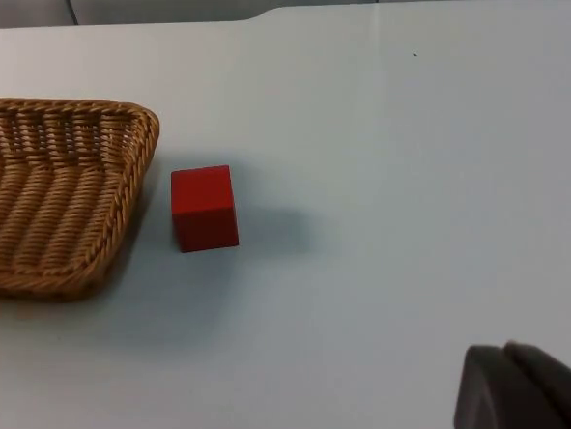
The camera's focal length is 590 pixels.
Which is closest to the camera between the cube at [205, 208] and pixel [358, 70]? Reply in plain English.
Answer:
Between the cube at [205, 208] and pixel [358, 70], the one closer to the camera is the cube at [205, 208].
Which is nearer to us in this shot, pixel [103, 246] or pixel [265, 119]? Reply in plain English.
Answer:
Between pixel [265, 119] and pixel [103, 246], the nearer to the camera turns out to be pixel [103, 246].
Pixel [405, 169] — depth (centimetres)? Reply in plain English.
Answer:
From the lens, pixel [405, 169] is about 55.4 cm away.
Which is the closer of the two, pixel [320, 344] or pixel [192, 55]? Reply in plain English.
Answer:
Comparing how far pixel [320, 344] and pixel [192, 55] are from the camera, the nearer is pixel [320, 344].
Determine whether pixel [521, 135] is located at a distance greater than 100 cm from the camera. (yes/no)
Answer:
No.
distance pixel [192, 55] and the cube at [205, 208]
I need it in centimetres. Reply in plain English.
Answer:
A straight line from pixel [192, 55] to the cube at [205, 208] would be 30.7 cm long.
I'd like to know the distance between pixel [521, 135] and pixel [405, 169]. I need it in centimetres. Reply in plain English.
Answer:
Pixel [521, 135] and pixel [405, 169] are 12.4 cm apart.
